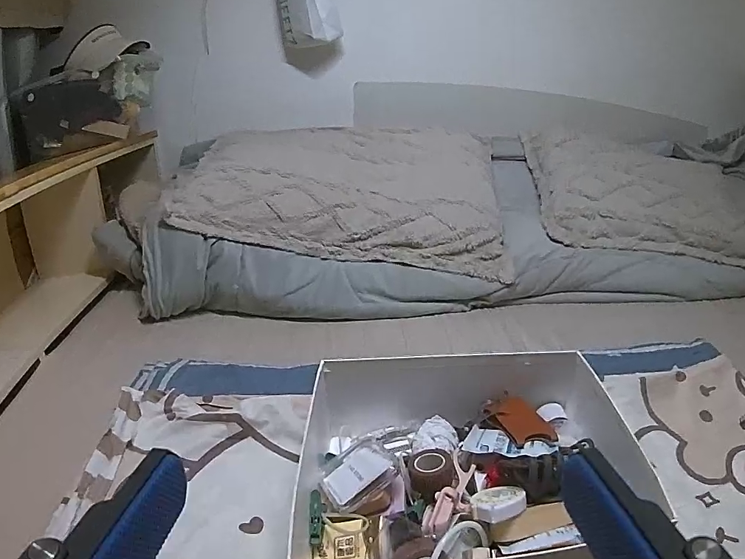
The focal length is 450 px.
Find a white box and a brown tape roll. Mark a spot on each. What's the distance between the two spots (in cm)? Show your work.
White box: pixel (356, 393), depth ≈ 52.8 cm
Brown tape roll: pixel (430, 470), depth ≈ 41.0 cm
Gap in the image plane ≈ 9.2 cm
Depth gap = 52.8 - 41.0 = 11.8 cm
Distance = √(gap in the image plane² + depth gap²) = √(9.2² + 11.8²) = 15.0 cm
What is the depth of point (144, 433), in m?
0.514
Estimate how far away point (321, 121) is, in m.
1.133
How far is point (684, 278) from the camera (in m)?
0.852
